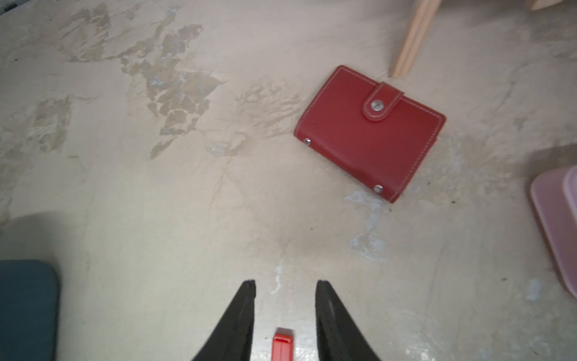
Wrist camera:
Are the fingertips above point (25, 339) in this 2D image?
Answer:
Yes.
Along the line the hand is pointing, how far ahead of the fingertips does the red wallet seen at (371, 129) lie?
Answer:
113 mm.
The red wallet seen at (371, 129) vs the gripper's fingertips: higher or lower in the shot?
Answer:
Higher.
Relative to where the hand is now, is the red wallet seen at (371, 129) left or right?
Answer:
Right.
